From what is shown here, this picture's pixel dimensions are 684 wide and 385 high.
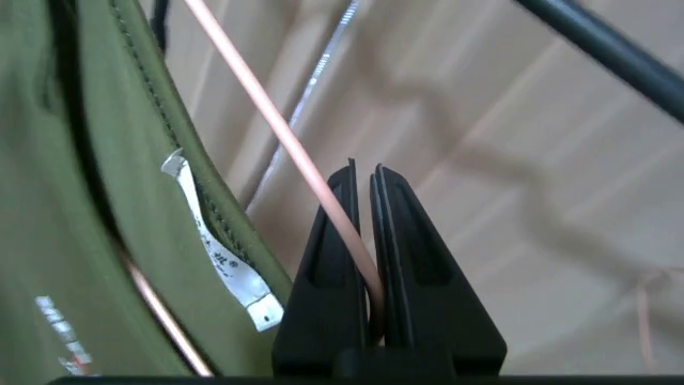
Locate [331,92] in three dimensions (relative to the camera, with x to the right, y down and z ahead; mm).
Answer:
(-13, -171, 594)

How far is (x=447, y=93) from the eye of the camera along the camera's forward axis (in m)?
0.519

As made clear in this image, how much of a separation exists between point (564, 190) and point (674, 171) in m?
0.127

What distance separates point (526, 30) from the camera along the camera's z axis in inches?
17.20

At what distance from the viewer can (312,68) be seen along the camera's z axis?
1.919 ft

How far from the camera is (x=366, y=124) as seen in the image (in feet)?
1.972

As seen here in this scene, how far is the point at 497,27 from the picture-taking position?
0.447 m

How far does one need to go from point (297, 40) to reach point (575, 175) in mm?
479

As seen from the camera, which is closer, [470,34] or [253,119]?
[470,34]

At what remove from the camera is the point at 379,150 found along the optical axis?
61.7 cm

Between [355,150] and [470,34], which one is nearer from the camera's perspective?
[470,34]

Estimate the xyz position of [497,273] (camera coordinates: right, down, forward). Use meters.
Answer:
(0.305, 0.156, 0.663)

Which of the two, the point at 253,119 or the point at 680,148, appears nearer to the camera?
the point at 680,148

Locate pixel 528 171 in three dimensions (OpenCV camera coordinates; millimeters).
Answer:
(294, -32, 536)

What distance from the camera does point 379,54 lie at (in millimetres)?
526

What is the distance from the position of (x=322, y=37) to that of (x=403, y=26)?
0.434ft

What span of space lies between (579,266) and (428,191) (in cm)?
28.4

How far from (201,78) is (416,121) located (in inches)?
17.72

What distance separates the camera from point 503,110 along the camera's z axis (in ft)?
1.643

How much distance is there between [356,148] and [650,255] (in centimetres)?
49.4

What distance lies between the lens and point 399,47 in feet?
1.672
